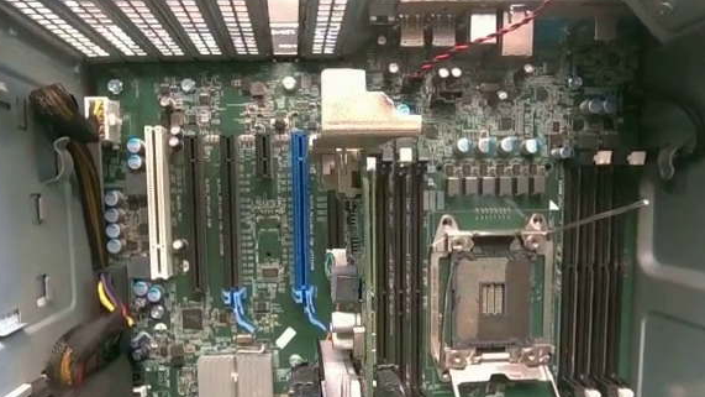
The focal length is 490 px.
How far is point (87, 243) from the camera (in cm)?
27.5
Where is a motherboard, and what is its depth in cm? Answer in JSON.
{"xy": [252, 230], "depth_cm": 28.7}
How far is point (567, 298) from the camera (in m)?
0.294
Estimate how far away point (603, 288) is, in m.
0.297
